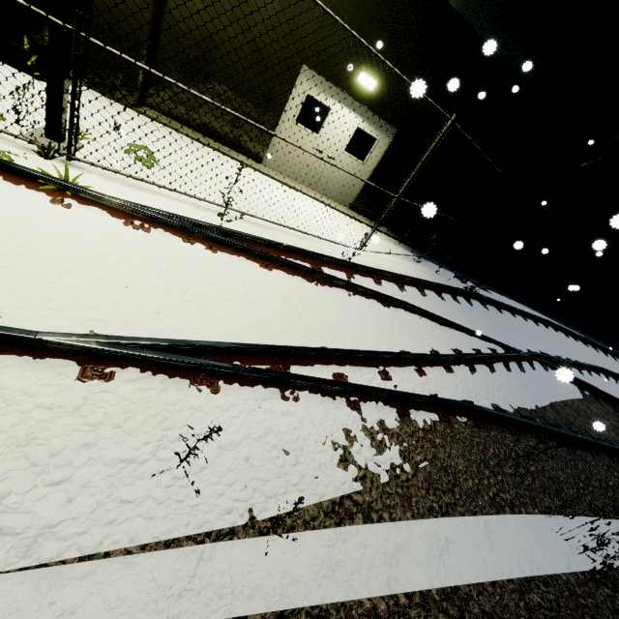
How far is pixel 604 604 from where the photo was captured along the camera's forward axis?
3154 mm

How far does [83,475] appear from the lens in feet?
5.87

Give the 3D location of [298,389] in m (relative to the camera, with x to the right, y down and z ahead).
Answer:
(-0.11, 0.76, 2.96)

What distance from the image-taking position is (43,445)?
177 cm

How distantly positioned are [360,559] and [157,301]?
275 cm

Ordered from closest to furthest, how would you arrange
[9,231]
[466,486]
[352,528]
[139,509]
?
[139,509] < [352,528] < [9,231] < [466,486]

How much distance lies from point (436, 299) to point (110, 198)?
6.31 m

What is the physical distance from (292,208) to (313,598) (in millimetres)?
6913

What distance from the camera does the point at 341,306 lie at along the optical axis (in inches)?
184

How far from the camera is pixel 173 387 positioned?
239 centimetres

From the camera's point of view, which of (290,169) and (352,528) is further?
(290,169)

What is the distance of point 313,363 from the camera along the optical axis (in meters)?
3.34

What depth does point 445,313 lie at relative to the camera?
6.62 m

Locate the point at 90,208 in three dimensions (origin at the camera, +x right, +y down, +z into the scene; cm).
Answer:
(-239, -110, 338)

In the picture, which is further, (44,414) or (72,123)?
(72,123)

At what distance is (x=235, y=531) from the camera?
2035 mm

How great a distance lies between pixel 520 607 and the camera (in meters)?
2.66

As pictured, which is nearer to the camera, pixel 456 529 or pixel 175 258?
pixel 456 529

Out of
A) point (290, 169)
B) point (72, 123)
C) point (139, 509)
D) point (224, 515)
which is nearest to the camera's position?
point (139, 509)

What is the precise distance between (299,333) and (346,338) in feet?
2.38

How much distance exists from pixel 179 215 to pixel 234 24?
220 inches

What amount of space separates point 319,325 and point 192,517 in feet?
8.13

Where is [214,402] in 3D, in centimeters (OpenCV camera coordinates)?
(-76, 74, 245)
